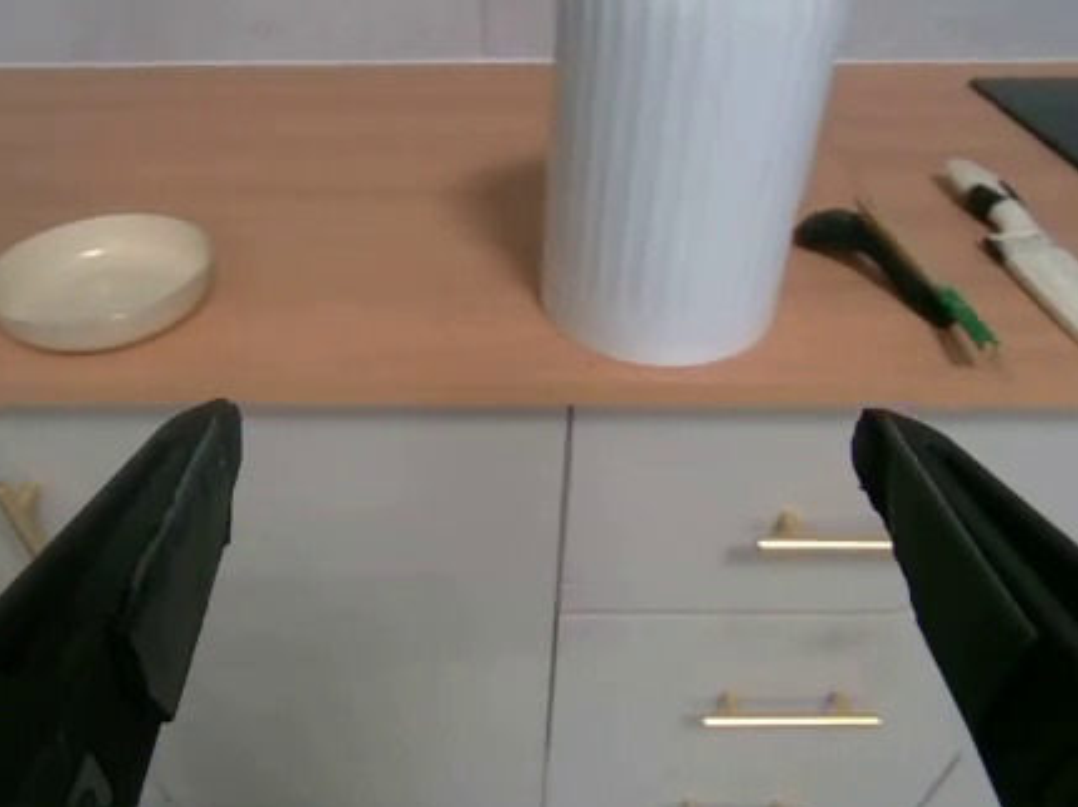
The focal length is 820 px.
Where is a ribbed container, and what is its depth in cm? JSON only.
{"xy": [693, 76], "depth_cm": 36.4}
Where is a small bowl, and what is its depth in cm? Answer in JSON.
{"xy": [99, 284], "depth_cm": 53.9}
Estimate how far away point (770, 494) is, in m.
0.54
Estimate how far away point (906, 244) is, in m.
0.58
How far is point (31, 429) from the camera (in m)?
0.51
